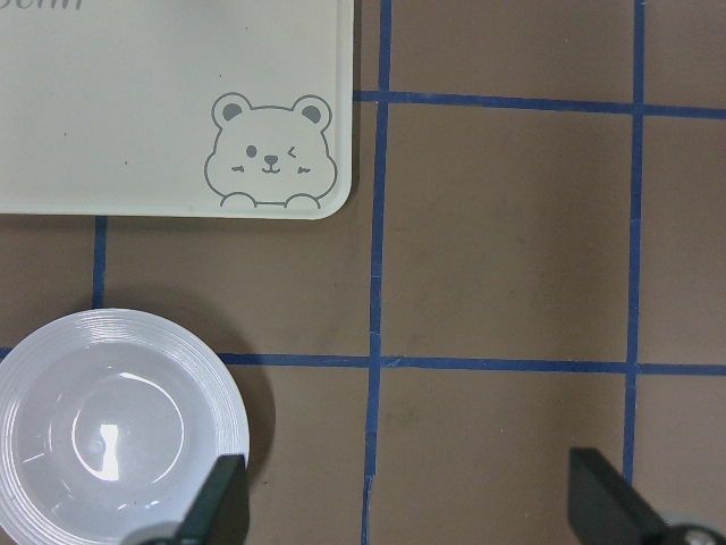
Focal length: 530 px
the white round plate at pixel x=108, y=425 distance from viewpoint ... 46cm
the point at x=314, y=520 depth value ... 48cm
the point at x=490, y=344 depth (from camera) ... 48cm
the cream tray at pixel x=115, y=102 camera depth ... 46cm
